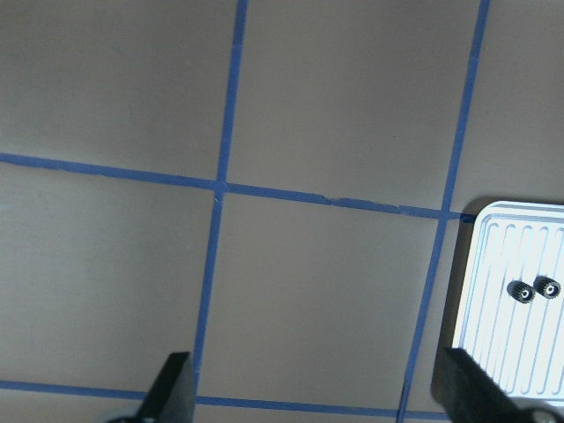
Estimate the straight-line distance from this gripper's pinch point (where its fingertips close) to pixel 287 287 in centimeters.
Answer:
28.0

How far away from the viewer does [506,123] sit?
429 millimetres

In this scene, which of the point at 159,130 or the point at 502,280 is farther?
the point at 502,280

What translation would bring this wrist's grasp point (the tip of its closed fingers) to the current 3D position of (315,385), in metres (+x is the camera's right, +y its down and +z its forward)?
(0.024, 0.139, 0.303)

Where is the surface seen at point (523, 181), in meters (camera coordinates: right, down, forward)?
(0.258, -0.033, 0.442)

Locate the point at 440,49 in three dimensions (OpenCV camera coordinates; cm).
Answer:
(15.6, -16.2, 41.0)

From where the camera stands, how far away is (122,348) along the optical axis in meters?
0.43

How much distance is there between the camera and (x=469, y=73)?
1.367ft

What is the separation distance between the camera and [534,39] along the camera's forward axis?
0.42 meters

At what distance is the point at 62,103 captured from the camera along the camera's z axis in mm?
387

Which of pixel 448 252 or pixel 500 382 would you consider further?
pixel 500 382

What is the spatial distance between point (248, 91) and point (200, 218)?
135 millimetres

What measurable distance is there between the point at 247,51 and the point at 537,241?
1.222 ft

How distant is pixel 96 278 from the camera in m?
0.42

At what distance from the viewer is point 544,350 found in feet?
1.57

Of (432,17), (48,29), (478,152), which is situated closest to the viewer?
(48,29)

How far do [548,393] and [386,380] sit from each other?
0.671ft

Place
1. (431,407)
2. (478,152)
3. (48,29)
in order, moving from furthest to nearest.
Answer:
1. (431,407)
2. (478,152)
3. (48,29)

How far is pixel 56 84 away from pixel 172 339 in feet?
0.91

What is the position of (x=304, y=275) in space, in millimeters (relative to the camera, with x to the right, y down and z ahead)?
(22, 68, 439)

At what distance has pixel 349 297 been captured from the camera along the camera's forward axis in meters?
0.45

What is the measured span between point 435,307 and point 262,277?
0.20 meters

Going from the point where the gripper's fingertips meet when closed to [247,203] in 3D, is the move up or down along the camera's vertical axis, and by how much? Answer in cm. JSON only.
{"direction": "up", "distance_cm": 6.6}

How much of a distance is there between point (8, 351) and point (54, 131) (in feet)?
0.77

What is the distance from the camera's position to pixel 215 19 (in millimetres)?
385

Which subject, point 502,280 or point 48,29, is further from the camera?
point 502,280

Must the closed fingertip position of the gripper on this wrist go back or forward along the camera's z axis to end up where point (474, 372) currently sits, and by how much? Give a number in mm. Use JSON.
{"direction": "back", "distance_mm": 36}
